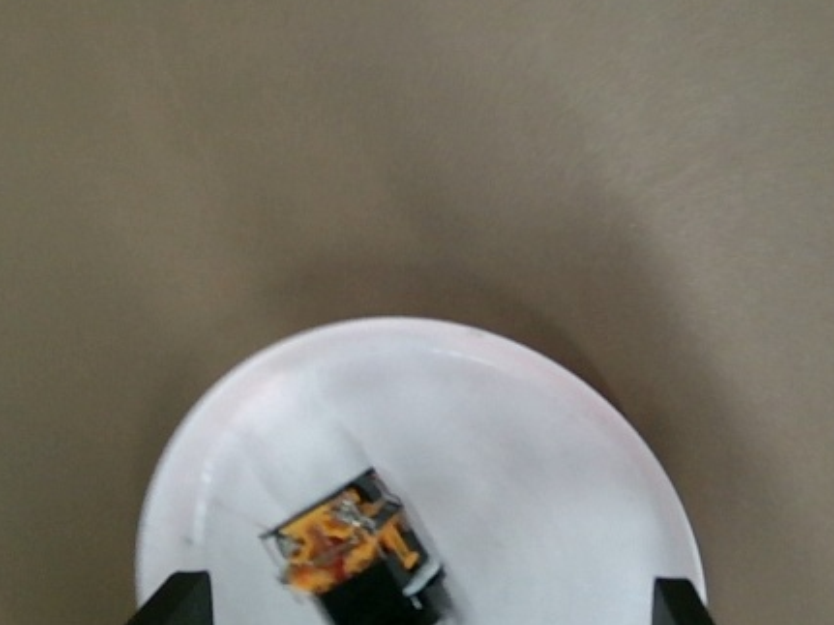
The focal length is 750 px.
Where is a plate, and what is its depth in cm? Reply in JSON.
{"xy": [523, 436], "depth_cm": 23.5}
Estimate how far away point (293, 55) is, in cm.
24.3
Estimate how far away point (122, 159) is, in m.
0.257
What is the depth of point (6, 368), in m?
0.274
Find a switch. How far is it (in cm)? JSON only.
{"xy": [366, 583], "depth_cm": 22.4}
